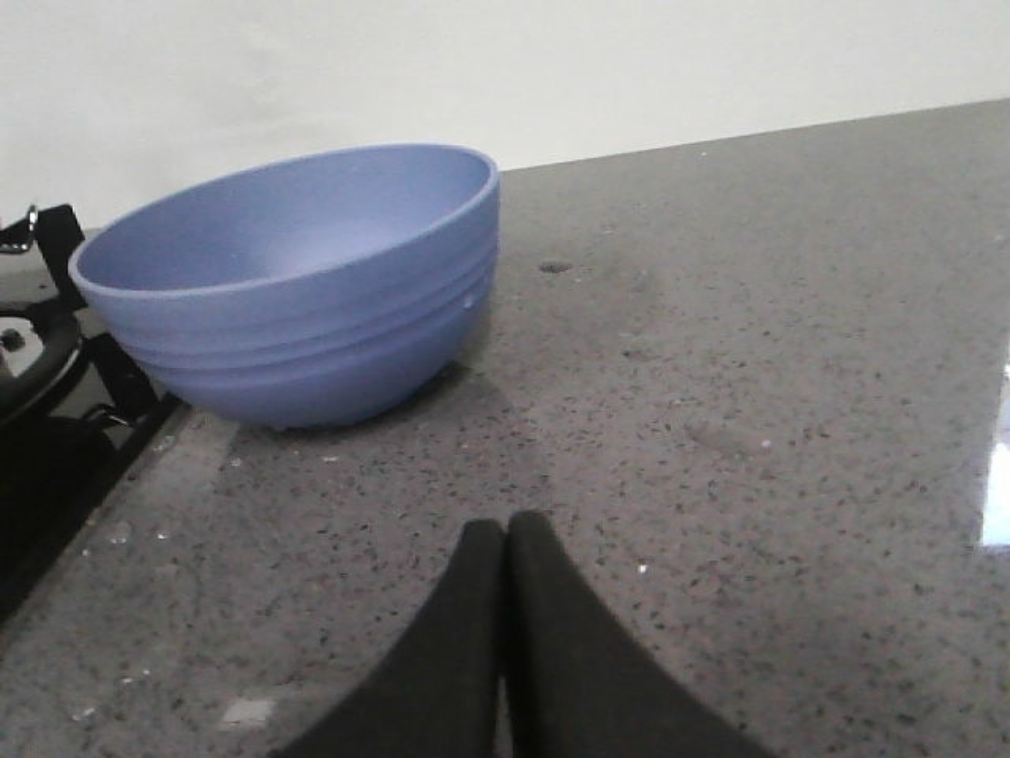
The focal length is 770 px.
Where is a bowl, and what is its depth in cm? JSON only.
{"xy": [292, 292], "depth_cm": 21.2}
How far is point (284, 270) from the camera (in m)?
0.344
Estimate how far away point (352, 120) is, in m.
0.540
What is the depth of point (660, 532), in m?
0.207
